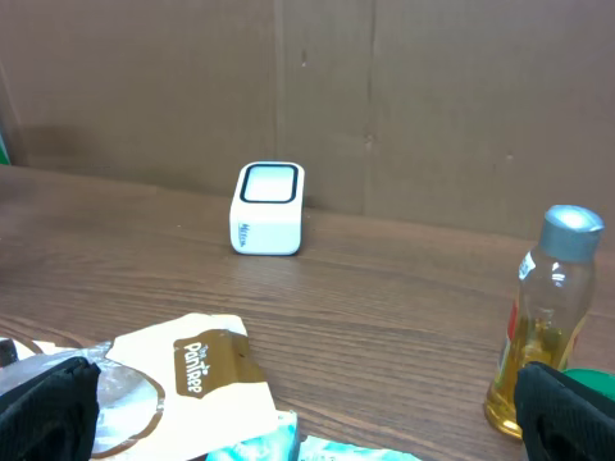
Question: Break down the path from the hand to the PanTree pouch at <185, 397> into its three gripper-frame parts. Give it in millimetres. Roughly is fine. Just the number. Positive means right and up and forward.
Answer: [-93, -157, +142]

